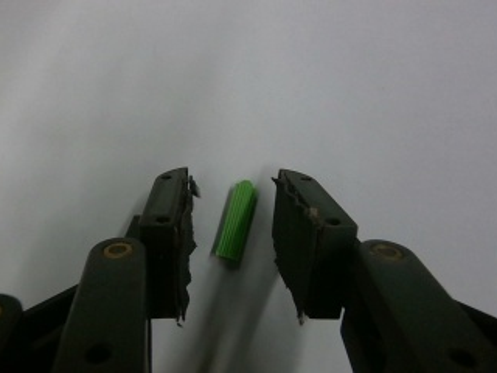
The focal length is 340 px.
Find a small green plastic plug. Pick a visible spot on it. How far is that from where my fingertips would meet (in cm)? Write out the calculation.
Where the fingertips would meet: at (230, 209), depth ≈ 11.4 cm
Small green plastic plug: at (233, 218), depth ≈ 10.6 cm
Ahead = object depth - fingertip depth = 10.6 - 11.4 = -0.8 cm
Right of the fingertips ≈ 0.0 cm
Down from the fingertips ≈ 0.2 cm
Straight-line distance = sqrt(ahead^2 + right^2 + down^2) = sqrt((-0.8)^2 + 0.0^2 + 0.2^2) = 0.8 cm
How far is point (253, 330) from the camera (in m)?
0.103
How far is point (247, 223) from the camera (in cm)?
10.7
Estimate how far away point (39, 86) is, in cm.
11.8
